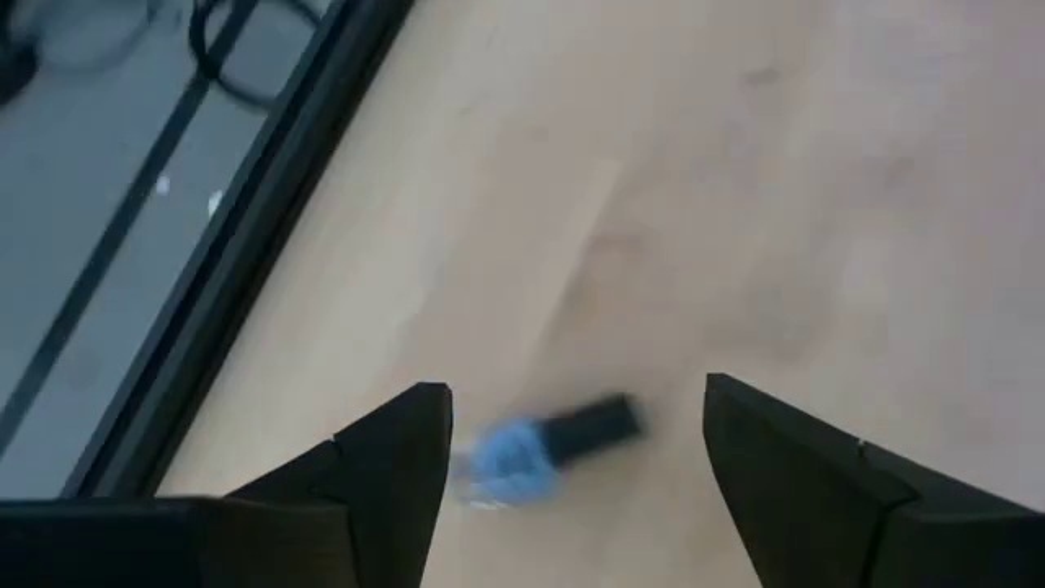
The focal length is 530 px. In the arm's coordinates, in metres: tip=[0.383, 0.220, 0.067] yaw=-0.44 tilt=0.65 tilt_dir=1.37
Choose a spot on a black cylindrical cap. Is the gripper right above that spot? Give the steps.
Black cylindrical cap: at (582, 432)
Spot straight below the gripper: (593, 411)
Error right in the picture ≈ -0.004 m
Error up in the picture ≈ -0.006 m
Picture right, in the arm's axes = (cos(yaw), sin(yaw)) = (cos(-0.44), sin(-0.44)) = (0.905, -0.426)
Picture up, in the arm's axes = (-sin(yaw), cos(yaw)) = (0.426, 0.905)
Move = error right × picture right + error up × picture up = -0.004 × (0.905, -0.426) + (-0.006) × (0.426, 0.905) = (-0.006, -0.004) m
Target = tip + move = (0.383, 0.220) + (-0.006, -0.004) = (0.377, 0.216) m
Length of the move = √((-0.006)² + (-0.004)²) = 0.007 m
Lined up (within 0.02 m)? 0.007 < 0.02, so yes
